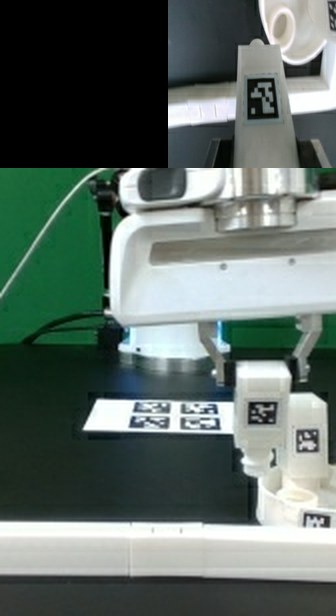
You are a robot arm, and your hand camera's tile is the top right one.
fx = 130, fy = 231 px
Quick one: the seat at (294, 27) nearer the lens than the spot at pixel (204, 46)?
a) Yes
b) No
a
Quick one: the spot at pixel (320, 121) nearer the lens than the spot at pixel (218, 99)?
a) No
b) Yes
a
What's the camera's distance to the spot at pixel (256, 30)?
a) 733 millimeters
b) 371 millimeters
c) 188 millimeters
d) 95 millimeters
c
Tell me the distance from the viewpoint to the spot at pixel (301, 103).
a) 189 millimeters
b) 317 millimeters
a
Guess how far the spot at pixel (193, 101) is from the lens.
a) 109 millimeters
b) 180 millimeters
b
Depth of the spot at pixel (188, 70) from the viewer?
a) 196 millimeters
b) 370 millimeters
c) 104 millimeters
a
